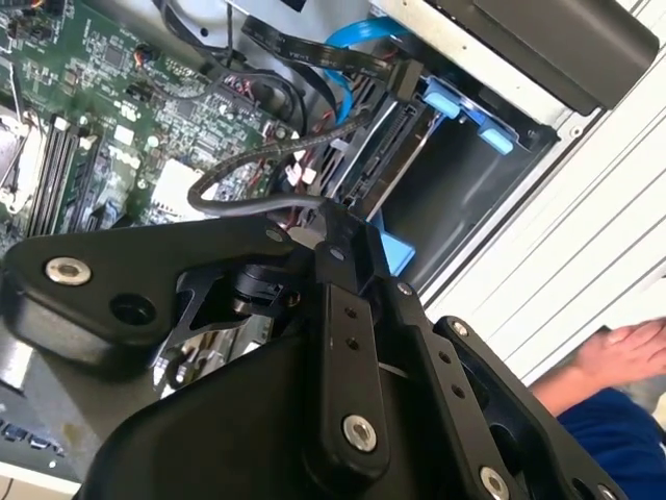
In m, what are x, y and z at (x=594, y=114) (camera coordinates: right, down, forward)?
(0.110, -0.056, 0.170)

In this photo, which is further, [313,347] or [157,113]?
[157,113]

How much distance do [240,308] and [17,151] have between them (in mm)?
341

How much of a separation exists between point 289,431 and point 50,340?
0.135 feet

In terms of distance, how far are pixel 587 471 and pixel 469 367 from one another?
0.033 m

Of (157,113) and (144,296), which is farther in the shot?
(157,113)

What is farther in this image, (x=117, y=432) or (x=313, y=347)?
(x=313, y=347)

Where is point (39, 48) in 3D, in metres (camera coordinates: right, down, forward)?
(-0.215, -0.147, 0.300)

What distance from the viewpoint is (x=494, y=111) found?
184mm

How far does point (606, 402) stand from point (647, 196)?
0.516m

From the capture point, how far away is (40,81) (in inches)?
12.24

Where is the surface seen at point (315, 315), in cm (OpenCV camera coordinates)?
(-0.3, 1.5, 9.2)

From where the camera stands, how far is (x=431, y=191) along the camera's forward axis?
276 mm

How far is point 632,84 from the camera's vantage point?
163 millimetres

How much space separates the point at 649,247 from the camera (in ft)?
1.258

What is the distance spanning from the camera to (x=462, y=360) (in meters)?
0.112

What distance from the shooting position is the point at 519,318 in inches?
17.05

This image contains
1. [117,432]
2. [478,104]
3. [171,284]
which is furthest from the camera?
[478,104]

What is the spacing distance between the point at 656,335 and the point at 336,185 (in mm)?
564

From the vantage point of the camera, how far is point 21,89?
314 millimetres

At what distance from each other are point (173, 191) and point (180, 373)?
177 millimetres

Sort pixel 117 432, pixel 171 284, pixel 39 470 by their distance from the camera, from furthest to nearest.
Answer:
pixel 39 470
pixel 171 284
pixel 117 432

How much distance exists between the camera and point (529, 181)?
0.613ft
